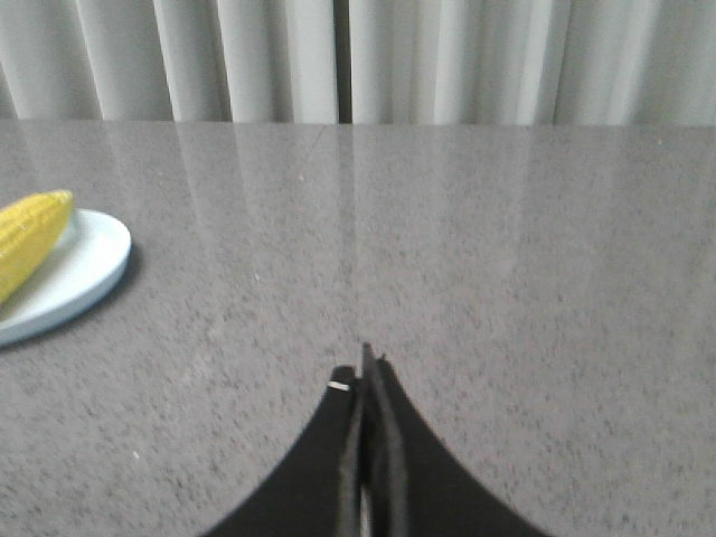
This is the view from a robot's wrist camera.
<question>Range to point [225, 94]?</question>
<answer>~0.799 m</answer>
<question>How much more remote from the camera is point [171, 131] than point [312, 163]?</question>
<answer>~0.118 m</answer>
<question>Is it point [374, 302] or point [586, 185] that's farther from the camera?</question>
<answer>point [586, 185]</answer>
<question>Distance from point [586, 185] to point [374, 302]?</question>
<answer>~0.294 m</answer>
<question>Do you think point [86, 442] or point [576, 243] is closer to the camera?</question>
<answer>point [86, 442]</answer>
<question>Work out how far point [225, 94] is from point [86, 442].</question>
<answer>~0.611 m</answer>
